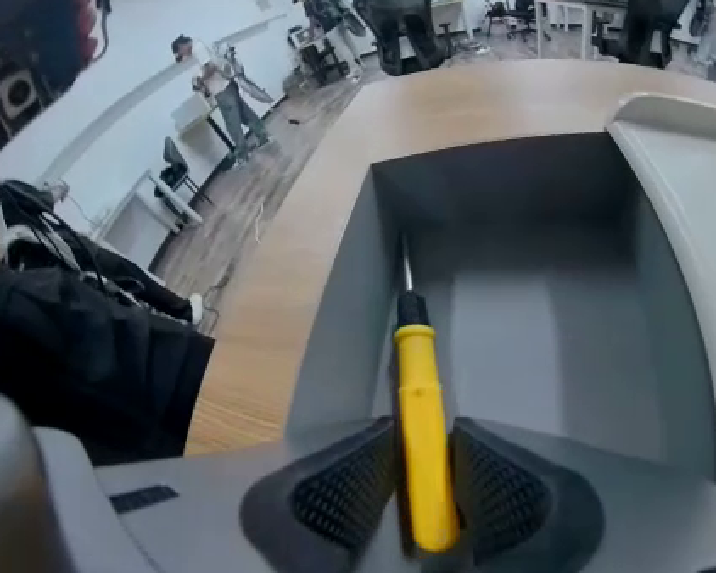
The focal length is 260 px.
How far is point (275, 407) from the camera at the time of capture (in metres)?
0.15

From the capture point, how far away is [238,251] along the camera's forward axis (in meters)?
1.84

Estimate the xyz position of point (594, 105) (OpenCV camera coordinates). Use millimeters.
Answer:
(241, -204, 168)

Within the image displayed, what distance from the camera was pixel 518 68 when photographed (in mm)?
265

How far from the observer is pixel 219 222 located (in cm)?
227.1

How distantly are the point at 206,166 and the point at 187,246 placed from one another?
1247mm

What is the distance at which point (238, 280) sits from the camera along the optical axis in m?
1.65

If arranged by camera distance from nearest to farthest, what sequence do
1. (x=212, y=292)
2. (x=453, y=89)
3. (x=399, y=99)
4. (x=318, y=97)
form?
(x=453, y=89), (x=399, y=99), (x=212, y=292), (x=318, y=97)

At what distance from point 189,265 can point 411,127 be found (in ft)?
7.90

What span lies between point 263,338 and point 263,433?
0.07 meters

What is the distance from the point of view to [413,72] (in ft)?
5.11

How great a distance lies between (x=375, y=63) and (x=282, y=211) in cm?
467.1

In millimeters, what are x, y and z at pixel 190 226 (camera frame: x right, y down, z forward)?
(-1785, -624, 2587)

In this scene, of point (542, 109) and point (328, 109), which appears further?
point (328, 109)

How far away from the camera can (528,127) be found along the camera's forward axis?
0.19m

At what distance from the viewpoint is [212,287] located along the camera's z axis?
5.775 ft

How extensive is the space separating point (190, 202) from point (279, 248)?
3.33 metres

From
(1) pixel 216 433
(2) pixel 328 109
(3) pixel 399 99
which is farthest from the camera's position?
(2) pixel 328 109

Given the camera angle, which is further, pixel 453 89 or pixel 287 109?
pixel 287 109

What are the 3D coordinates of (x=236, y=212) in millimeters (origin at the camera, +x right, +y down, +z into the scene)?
(-1079, -637, 2214)

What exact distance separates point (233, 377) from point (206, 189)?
3.61 m

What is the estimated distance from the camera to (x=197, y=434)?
0.17 meters
